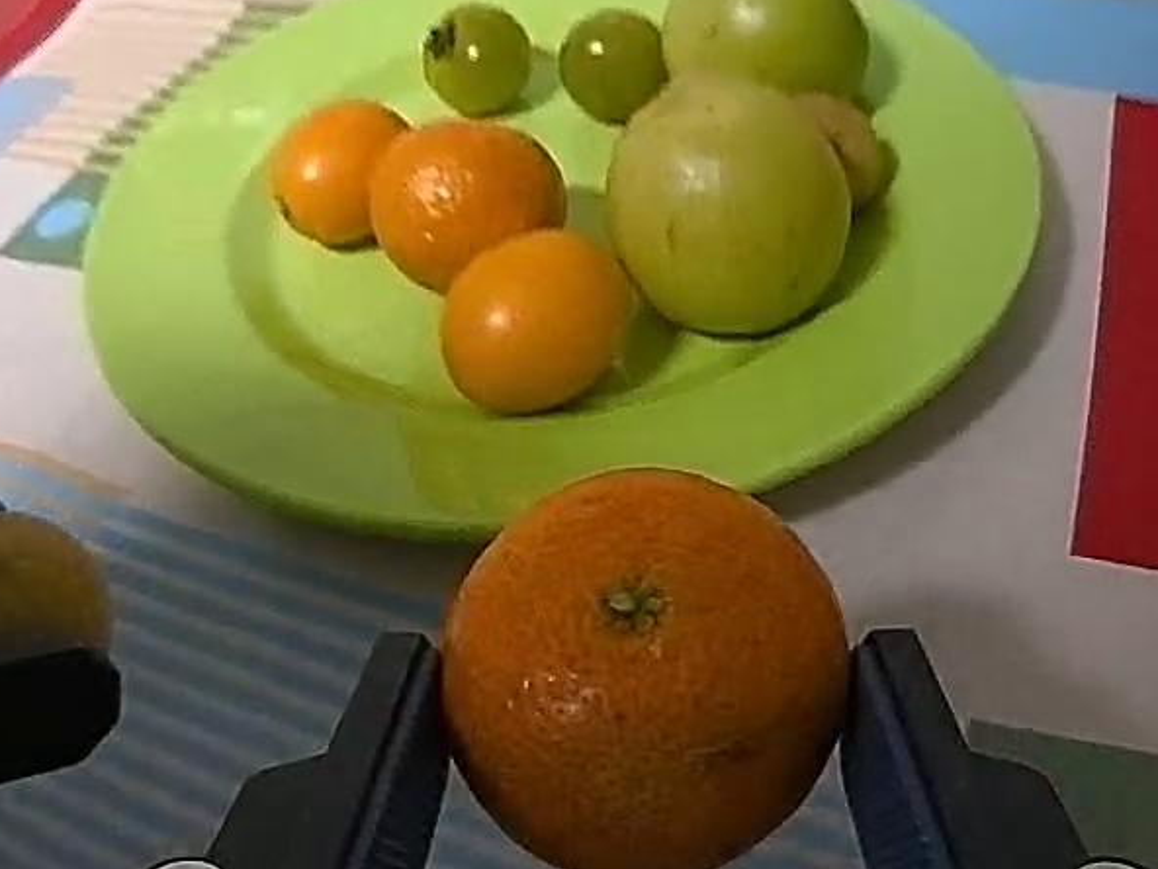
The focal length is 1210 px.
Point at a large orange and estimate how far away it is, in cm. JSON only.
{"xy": [456, 186], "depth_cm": 23.4}
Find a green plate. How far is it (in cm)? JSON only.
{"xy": [284, 363], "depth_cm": 24.0}
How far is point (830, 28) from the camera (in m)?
0.263
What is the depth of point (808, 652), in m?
0.106
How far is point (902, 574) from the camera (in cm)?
20.3
